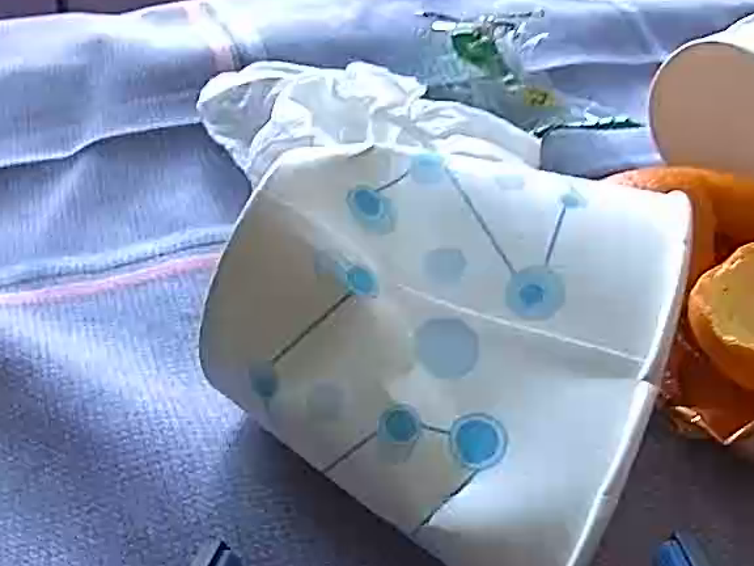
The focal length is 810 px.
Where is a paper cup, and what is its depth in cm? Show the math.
Pixel: (450, 334)
Opposite edges: (218, 270), (644, 423)
Span in pixels = sqrt((644 - 218)^2 + (423 - 270)^2) = 453 px
True span: about 7.6 cm
Distance = focal length * true span / span in pixels = 810 * 7.6 / 453 = 13.6 cm
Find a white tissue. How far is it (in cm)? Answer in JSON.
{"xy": [291, 110], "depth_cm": 18.9}
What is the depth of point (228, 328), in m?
0.134
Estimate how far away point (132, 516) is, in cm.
14.1
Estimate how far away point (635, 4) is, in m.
0.322
